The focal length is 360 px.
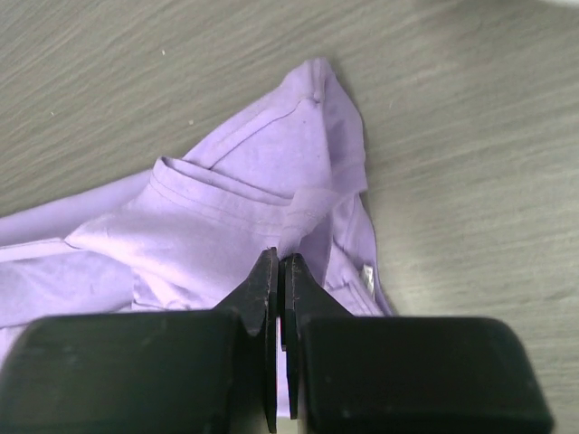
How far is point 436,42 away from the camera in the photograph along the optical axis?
8.63 inches

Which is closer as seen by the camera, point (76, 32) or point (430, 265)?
point (430, 265)

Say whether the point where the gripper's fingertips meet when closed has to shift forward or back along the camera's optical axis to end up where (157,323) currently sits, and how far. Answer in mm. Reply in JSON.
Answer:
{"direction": "back", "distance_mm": 115}

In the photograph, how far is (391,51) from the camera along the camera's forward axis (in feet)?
0.754

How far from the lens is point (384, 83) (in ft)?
0.770

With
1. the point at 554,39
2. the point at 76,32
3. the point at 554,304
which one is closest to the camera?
the point at 554,39

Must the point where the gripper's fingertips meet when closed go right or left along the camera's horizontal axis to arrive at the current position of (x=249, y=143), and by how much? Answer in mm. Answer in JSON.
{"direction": "left", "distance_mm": 27}

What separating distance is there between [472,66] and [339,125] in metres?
0.087

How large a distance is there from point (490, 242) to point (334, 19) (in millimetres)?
181

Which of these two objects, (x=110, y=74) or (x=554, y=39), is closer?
(x=554, y=39)

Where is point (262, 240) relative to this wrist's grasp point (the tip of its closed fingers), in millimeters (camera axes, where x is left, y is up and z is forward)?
(17, 1, 100)

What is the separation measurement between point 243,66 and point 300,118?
0.078 meters

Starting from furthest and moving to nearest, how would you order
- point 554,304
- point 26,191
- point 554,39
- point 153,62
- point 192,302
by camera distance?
point 26,191 → point 153,62 → point 192,302 → point 554,304 → point 554,39

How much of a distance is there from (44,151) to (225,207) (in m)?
0.248

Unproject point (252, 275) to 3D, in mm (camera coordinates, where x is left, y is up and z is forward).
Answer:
(12, -18, 109)

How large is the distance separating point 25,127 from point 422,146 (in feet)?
1.318

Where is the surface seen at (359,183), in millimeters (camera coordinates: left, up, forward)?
(-47, 22, 241)

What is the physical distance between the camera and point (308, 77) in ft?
0.752

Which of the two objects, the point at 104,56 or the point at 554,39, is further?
the point at 104,56

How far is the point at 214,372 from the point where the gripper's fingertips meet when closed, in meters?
0.115

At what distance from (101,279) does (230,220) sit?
190 mm

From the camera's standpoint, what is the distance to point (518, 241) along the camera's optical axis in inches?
8.65

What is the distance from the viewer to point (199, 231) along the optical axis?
26.5 centimetres

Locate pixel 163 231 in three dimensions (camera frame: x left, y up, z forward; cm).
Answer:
(9.7, -1.2, 26.8)

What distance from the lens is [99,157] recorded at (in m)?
0.343

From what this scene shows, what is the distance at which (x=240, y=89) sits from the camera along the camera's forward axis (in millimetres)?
275

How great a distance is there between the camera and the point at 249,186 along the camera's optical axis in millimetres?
255
